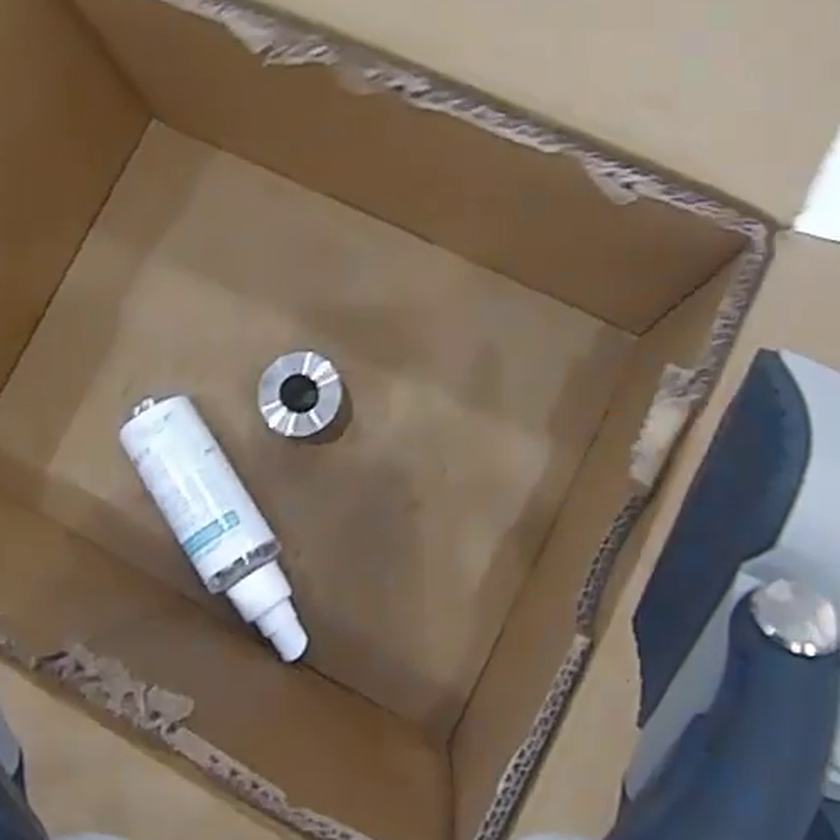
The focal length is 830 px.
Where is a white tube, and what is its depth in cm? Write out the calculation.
Location: (176, 455)
Edges: (144, 401), (298, 658)
Size in the image = √((298 - 144)² + (658 - 401)²) = 300 px
True size ≈ 13.8 cm
Distance = focal length × true size / size in the image = 830 × 13.8 / 300 = 38.2 cm
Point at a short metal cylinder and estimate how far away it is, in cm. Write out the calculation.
Location: (305, 399)
Edges: (257, 396), (349, 396)
Size in the image = 349 - 257 = 92 px
True size ≈ 4.2 cm
Distance = focal length × true size / size in the image = 830 × 4.2 / 92 = 37.9 cm
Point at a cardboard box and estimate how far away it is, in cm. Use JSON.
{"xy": [431, 46], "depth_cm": 29.0}
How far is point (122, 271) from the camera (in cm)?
45.0
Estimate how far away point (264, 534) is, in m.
0.39
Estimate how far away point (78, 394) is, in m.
0.44
